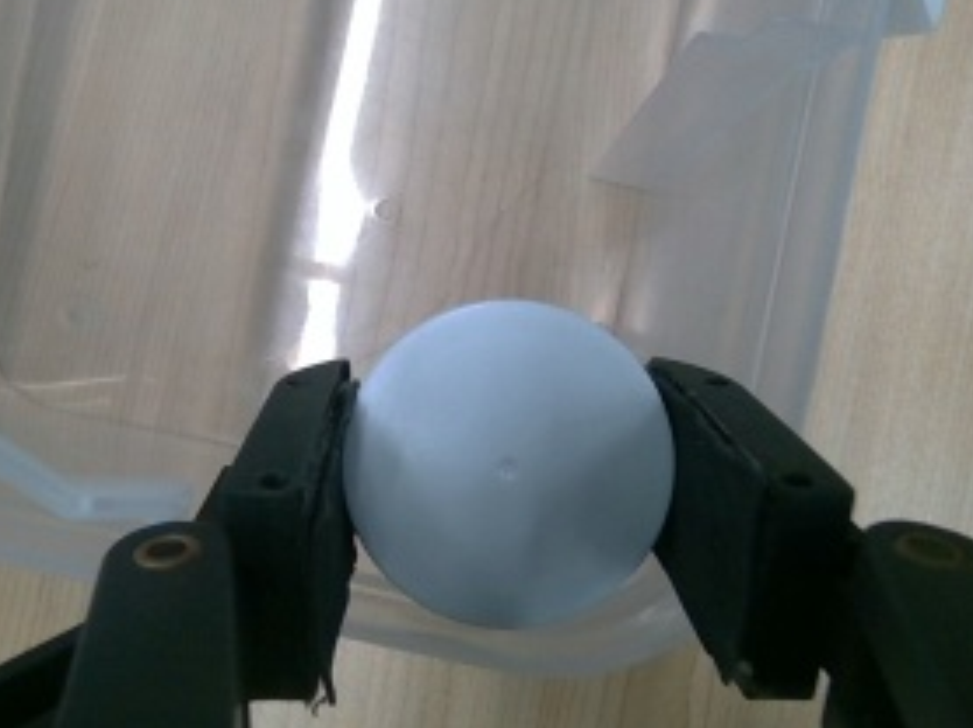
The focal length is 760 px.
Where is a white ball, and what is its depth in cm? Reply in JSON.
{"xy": [509, 435], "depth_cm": 8.5}
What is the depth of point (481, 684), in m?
0.209
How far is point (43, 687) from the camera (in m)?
0.065
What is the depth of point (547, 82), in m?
0.205
